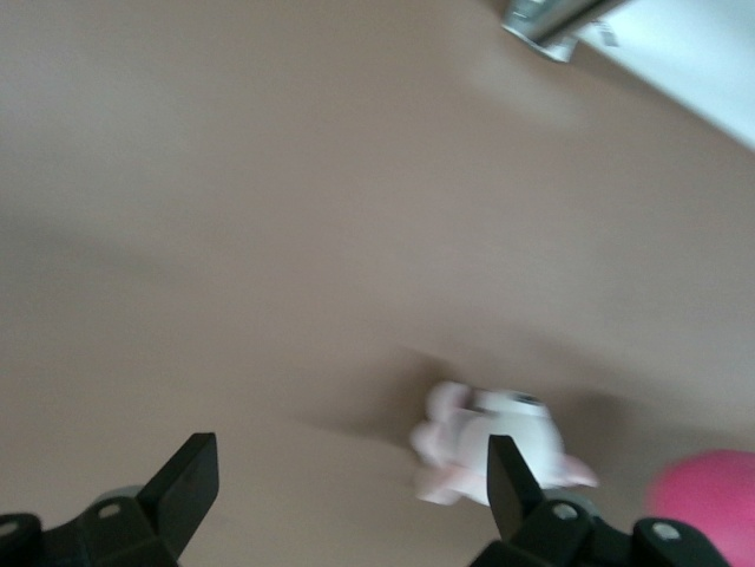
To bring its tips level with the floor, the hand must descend 353 millimetres.
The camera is 503 millimetres above the floor.
